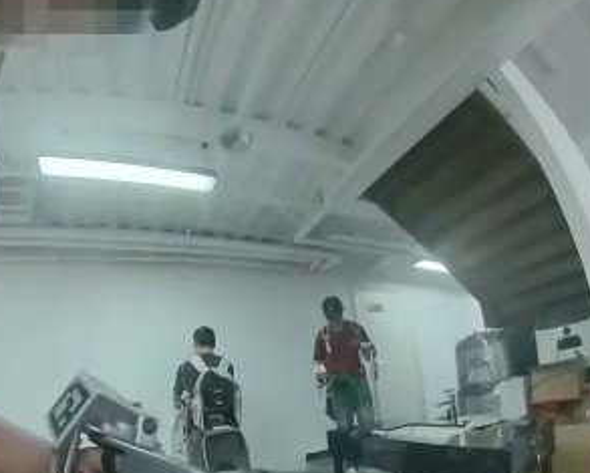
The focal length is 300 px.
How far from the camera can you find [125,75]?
5.511 feet

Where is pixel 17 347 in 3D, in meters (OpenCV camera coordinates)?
(-2.495, 0.846, 1.963)

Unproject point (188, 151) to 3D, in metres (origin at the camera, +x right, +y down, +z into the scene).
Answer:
(-0.791, -0.669, 2.295)

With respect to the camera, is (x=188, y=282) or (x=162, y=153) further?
(x=188, y=282)

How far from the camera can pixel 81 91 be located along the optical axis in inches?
65.40

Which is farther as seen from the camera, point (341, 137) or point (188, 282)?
point (188, 282)

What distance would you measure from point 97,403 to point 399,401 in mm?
4114

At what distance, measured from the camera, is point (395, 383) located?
11.748ft

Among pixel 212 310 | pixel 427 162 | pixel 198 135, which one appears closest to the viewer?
pixel 198 135

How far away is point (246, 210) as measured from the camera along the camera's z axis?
3085 mm

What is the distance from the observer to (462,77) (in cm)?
171.6

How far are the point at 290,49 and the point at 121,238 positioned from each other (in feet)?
6.721

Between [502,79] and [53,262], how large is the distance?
380.9 cm

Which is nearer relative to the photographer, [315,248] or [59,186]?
[59,186]

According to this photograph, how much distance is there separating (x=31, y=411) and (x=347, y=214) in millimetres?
3417

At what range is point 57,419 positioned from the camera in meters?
0.193

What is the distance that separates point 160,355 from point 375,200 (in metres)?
2.492

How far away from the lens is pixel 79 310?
240.1cm

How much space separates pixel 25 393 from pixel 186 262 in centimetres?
204.0

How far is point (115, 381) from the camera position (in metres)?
2.240

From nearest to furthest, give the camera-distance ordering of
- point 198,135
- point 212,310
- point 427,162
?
point 198,135, point 427,162, point 212,310

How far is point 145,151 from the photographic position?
2190 millimetres

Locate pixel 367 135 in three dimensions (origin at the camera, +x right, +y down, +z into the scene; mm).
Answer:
(568, -800, 2460)
